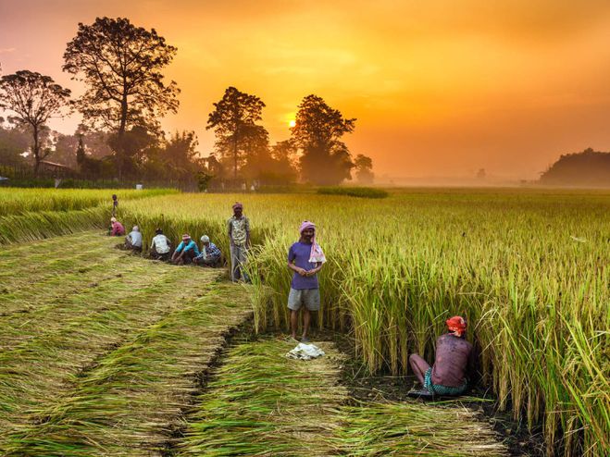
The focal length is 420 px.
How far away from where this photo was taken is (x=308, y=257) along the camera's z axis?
5723 mm

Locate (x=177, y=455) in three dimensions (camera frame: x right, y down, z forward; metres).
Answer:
(-0.96, 1.71, 3.16)

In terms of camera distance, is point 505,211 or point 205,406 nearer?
point 205,406

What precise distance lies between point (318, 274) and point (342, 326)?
837mm

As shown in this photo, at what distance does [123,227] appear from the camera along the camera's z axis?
15.9 m

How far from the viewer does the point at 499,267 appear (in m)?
4.92

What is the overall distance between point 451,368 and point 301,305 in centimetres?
241

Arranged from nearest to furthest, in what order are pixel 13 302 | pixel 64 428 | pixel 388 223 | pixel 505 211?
pixel 64 428 < pixel 13 302 < pixel 388 223 < pixel 505 211

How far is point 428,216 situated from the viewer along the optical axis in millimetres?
14466

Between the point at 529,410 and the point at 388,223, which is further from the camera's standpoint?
the point at 388,223

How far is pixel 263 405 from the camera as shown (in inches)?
150

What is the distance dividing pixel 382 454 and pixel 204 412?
1.62 metres

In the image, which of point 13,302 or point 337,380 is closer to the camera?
point 337,380

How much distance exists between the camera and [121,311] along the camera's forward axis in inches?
263

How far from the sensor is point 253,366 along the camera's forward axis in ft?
15.2

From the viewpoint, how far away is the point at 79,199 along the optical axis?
18.7 metres

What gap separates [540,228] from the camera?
10725mm

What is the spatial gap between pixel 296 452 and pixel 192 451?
0.81 m

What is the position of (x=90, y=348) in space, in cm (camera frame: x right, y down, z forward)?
(-265, 148, 518)

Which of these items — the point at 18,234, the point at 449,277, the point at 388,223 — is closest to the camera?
the point at 449,277

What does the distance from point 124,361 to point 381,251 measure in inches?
138

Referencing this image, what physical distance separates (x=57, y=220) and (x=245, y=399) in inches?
573

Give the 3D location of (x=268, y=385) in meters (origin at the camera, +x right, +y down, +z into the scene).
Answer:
(-0.36, 1.57, 4.19)
